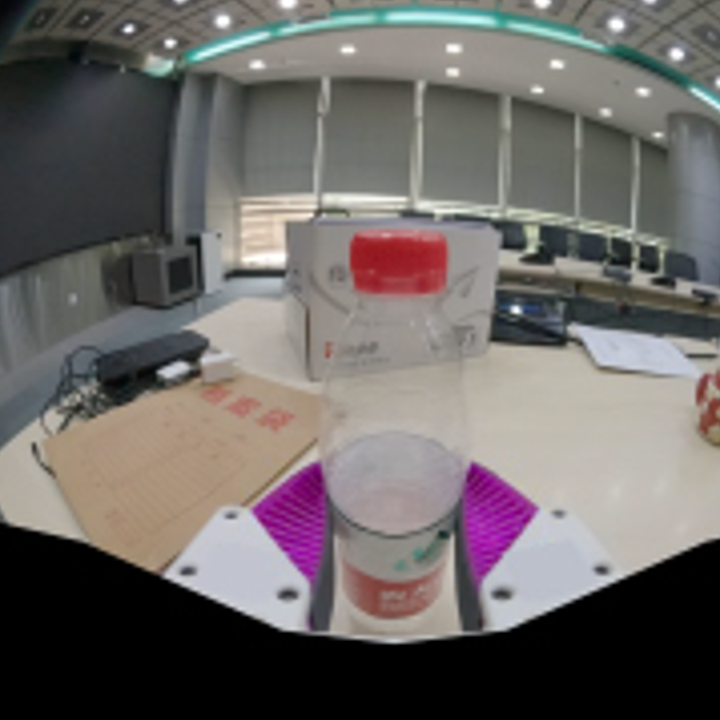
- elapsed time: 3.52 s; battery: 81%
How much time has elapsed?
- The elapsed time is 3.52 s.
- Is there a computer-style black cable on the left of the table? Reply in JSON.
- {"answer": true}
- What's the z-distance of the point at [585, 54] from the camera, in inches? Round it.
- 73 in
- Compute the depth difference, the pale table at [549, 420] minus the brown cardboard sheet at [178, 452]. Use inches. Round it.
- 3 in
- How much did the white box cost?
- Can't tell from the photo.
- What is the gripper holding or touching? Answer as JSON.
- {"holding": "clear plastic bottle with a red cap"}
